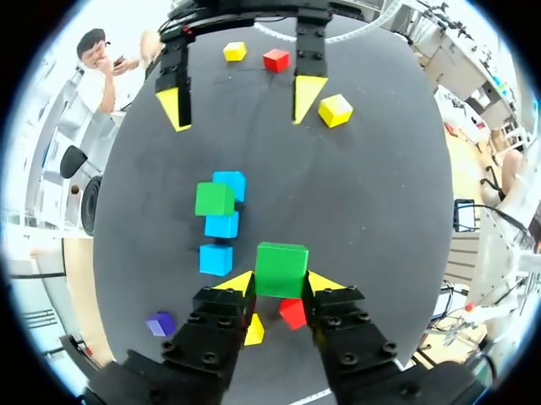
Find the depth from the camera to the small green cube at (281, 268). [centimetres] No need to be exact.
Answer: 10 centimetres
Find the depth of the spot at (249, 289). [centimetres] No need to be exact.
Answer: 9 centimetres
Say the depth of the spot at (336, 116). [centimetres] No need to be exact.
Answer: 19 centimetres
